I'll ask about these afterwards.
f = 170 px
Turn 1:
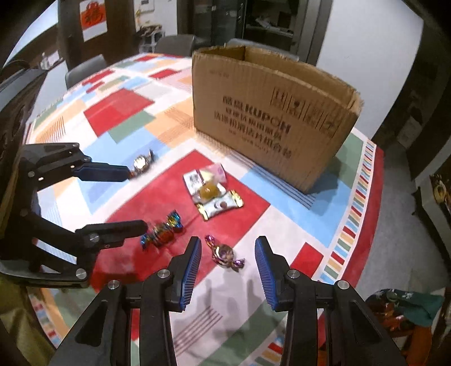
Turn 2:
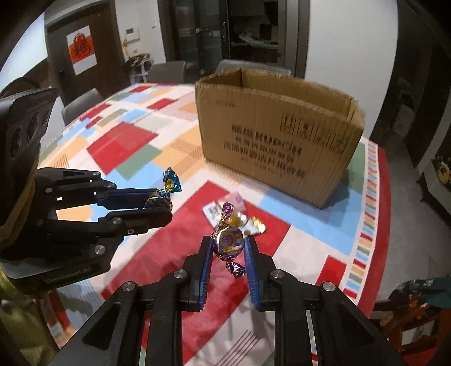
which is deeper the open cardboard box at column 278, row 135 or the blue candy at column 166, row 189 The open cardboard box
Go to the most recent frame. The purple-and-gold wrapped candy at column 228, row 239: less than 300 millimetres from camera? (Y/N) Y
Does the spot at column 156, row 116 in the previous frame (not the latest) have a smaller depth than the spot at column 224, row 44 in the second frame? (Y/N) Y
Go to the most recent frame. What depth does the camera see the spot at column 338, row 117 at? Approximately 142 millimetres
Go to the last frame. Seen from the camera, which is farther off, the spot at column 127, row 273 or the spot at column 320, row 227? The spot at column 320, row 227
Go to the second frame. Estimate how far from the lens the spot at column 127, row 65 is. Approximately 1508 millimetres
